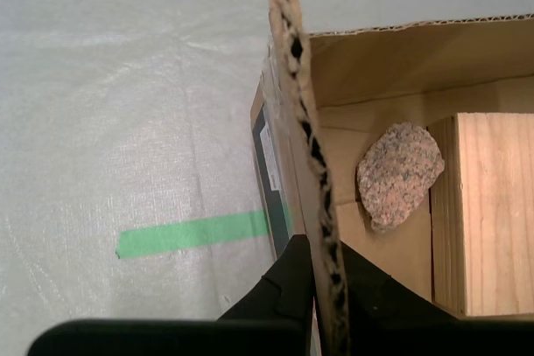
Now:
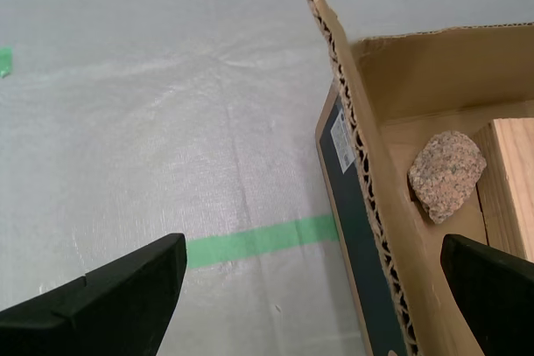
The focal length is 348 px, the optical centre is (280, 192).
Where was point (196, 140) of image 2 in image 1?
[151, 122]
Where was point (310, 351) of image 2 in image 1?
hidden
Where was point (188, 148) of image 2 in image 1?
[142, 130]
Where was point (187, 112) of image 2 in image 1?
[143, 92]
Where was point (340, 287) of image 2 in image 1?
hidden
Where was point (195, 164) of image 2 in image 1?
[148, 148]
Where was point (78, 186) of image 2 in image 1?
[15, 163]
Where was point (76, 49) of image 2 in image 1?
[18, 11]
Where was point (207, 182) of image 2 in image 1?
[161, 167]
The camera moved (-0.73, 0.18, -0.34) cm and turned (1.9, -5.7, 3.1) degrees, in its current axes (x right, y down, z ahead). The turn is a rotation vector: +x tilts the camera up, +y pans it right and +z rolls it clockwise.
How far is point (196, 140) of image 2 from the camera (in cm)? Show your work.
Same point in image 1: (151, 122)
Lens distortion: small
Corrected for the turn = (151, 122) rotated by (-1.9, 5.7, -3.1) degrees = (187, 142)
Shift in x = 187 − 196 = -9 px, too small to triangulate
Depth ≈ 27.8 cm
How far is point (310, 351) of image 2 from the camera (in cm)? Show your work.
Same point in image 1: hidden, so can't triangulate
Depth ≈ 24.3 cm
